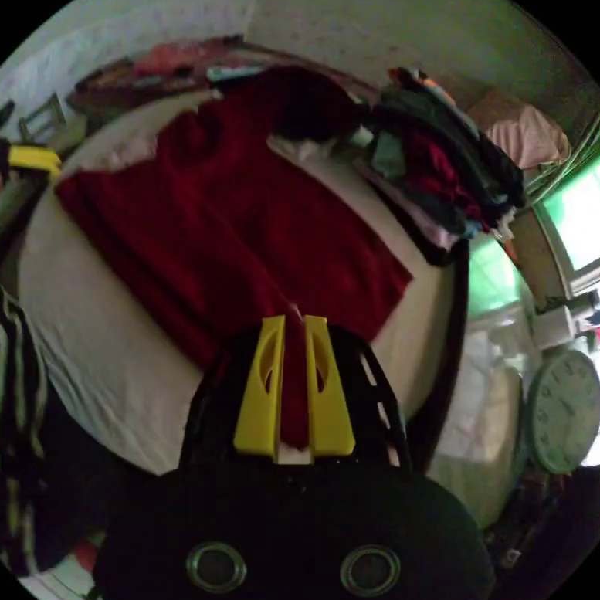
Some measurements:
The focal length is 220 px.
Say the depth of the surface at (385,134). Report lengths in mm. Digits only.
384
Which one is closer up, the surface at (410,289) or the surface at (187,310)?
surface at (187,310)
What depth does the camera see the surface at (171,149) at in mm? Digits only.
366
How much distance lies between the surface at (410,289) and the surface at (401,164), point to point in mm? Digits only.
270
I wonder if the surface at (401,164) is further away from the camera than the surface at (223,284). Reply YES or NO.
YES
I want to know how far the surface at (127,231) is from the camera. Report lengths in mm. Digits only.
269
In three-dimensional space, how far apart are the surface at (385,134) and the surface at (187,310) in mm? Digits only.
518
